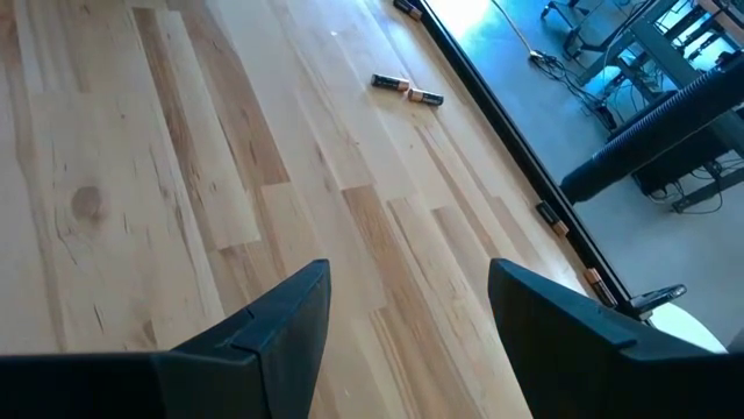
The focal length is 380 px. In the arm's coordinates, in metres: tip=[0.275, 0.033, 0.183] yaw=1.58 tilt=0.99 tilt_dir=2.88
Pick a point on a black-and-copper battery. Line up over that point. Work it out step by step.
Black-and-copper battery: at (422, 97)
Spot straight below the gripper: (287, 377)
Error right in the image ≈ 0.126 m
Error up in the image ≈ 0.343 m
Image right, in the arm's axes = (cos(yaw), sin(yaw)) = (cos(1.58), sin(1.58)) = (-0.009, 1.000)
Image up, in the arm's axes = (-sin(yaw), cos(yaw)) = (-1.000, -0.009)
Move = error right * image right + error up * image up = 0.126 * (-0.009, 1.000) + 0.343 * (-1.000, -0.009) = (-0.344, 0.123) m
New position = tip + move = (0.275, 0.033) + (-0.344, 0.123) = (-0.069, 0.156) m
Distance to move = sqrt((-0.344)^2 + 0.123^2) = 0.365 m
Lined up before the move (within 0.02 m)? 0.365 >= 0.02, so no
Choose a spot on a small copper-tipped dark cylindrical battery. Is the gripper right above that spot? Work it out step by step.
Small copper-tipped dark cylindrical battery: at (384, 82)
Spot straight below the gripper: (287, 377)
Error right in the image ≈ 0.071 m
Error up in the image ≈ 0.345 m
Image right, in the arm's axes = (cos(yaw), sin(yaw)) = (cos(1.58), sin(1.58)) = (-0.009, 1.000)
Image up, in the arm's axes = (-sin(yaw), cos(yaw)) = (-1.000, -0.009)
Move = error right * image right + error up * image up = 0.071 * (-0.009, 1.000) + 0.345 * (-1.000, -0.009) = (-0.346, 0.068) m
New position = tip + move = (0.275, 0.033) + (-0.346, 0.068) = (-0.071, 0.101) m
Distance to move = sqrt((-0.346)^2 + 0.068^2) = 0.353 m
Lined up (within 0.02 m)? 0.353 >= 0.02, so no
